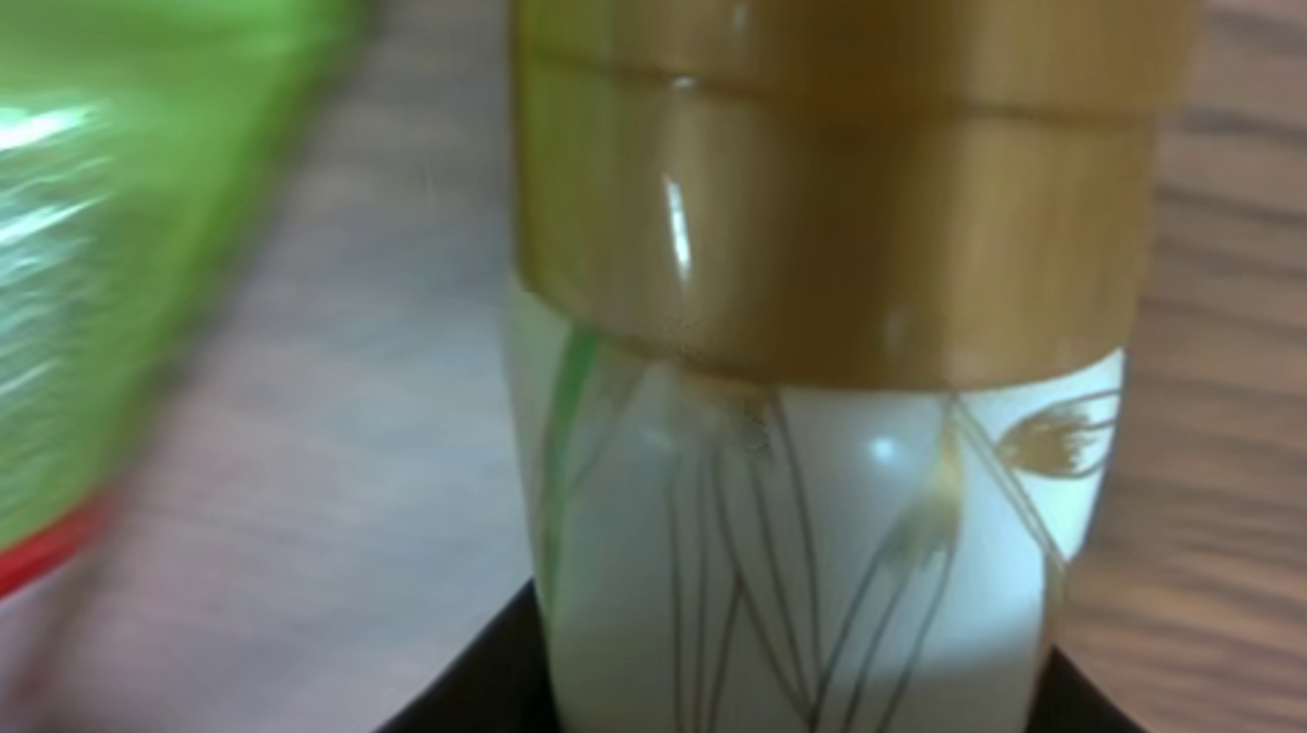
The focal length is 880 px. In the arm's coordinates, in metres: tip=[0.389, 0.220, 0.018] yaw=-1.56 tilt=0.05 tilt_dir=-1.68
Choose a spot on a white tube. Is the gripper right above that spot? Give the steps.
White tube: at (810, 555)
Where the gripper would land: (752, 446)
Error right in the picture ~ 0.003 m
Error up in the picture ~ 0.023 m (as if seen from straight overhead; perspective puts the point's pixel below the landing spot)
Picture right, in the arm's axes = (cos(yaw), sin(yaw)) = (cos(-1.56), sin(-1.56)) = (0.011, -1.000)
Picture up, in the arm's axes = (-sin(yaw), cos(yaw)) = (1.000, 0.011)
Move = error right * picture right + error up * picture up = 0.003 * (0.011, -1.000) + 0.023 * (1.000, 0.011) = (0.023, -0.003) m
Target = tip + move = (0.389, 0.220) + (0.023, -0.003) = (0.412, 0.217) m
Distance to move = sqrt(0.023**2 + (-0.003)**2) = 0.023 m
Lined up (within 0.02 m)? 0.023 >= 0.02, so no
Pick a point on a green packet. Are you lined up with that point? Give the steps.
Green packet: at (93, 179)
Where the gripper would land: (752, 446)
Error right in the picture ~ -0.075 m
Error up in the picture ~ 0.038 m
Picture right, in the arm's axes = (cos(yaw), sin(yaw)) = (cos(-1.56), sin(-1.56)) = (0.011, -1.000)
Picture up, in the arm's axes = (-sin(yaw), cos(yaw)) = (1.000, 0.011)
Move = error right * picture right + error up * picture up = -0.075 * (0.011, -1.000) + 0.038 * (1.000, 0.011) = (0.037, 0.075) m
Target = tip + move = (0.389, 0.220) + (0.037, 0.075) = (0.426, 0.295) m
Distance to move = sqrt(0.037**2 + 0.075**2) = 0.084 m
Lined up (within 0.02 m)? 0.084 >= 0.02, so no
